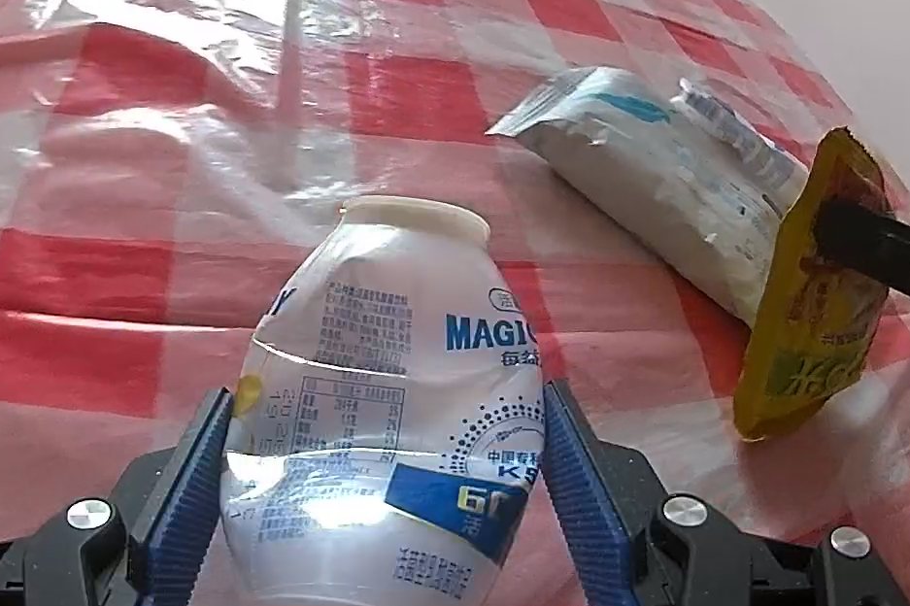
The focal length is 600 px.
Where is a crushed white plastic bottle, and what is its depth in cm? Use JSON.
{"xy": [387, 387], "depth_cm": 11.2}
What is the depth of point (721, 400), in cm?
17.3
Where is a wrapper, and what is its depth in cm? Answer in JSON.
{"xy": [668, 174], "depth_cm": 20.6}
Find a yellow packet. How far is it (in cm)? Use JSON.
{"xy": [809, 319], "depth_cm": 15.3}
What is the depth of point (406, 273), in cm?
11.9
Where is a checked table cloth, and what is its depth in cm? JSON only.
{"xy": [86, 350], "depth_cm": 14.0}
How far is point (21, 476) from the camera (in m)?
0.115
